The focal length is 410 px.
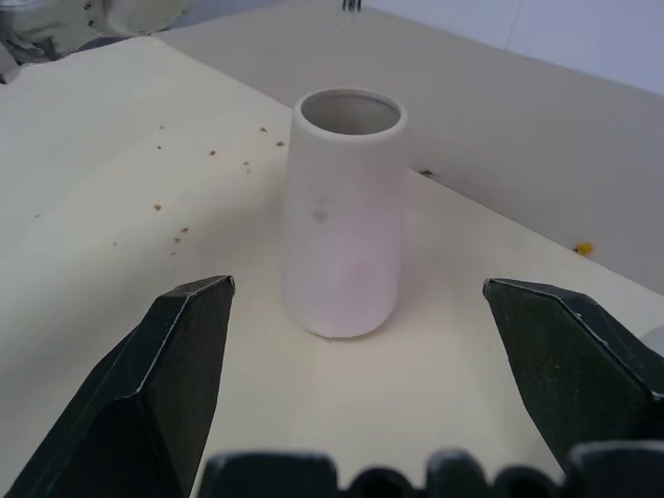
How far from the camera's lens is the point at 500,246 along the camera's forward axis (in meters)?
0.343

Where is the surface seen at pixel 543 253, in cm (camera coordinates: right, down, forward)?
(17.5, 0.3, 34.2)

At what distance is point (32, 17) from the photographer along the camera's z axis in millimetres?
179

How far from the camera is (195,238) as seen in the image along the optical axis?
325 mm

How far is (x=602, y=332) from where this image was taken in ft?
0.223

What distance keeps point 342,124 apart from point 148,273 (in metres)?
0.179

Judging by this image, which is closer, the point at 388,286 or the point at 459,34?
the point at 388,286

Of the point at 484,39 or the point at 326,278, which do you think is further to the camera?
the point at 484,39

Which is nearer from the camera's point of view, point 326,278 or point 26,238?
point 326,278

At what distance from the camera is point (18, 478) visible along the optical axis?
5.1 cm

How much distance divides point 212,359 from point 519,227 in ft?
1.113

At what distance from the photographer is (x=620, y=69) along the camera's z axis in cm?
56.8

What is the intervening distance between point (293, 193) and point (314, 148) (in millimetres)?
33

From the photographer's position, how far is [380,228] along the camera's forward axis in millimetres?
214

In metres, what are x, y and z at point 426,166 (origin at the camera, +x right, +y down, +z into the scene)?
(0.097, -0.085, 0.425)

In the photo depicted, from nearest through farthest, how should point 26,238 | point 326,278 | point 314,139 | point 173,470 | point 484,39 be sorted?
1. point 173,470
2. point 314,139
3. point 326,278
4. point 26,238
5. point 484,39

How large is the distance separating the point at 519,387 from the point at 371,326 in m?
0.176

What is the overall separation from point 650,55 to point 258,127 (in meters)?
0.520

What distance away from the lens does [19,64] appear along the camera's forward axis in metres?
0.190

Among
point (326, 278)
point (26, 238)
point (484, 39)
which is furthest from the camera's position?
point (484, 39)

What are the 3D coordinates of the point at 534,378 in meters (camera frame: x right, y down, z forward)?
(0.041, 0.026, 0.083)

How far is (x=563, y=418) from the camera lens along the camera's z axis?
0.242 feet
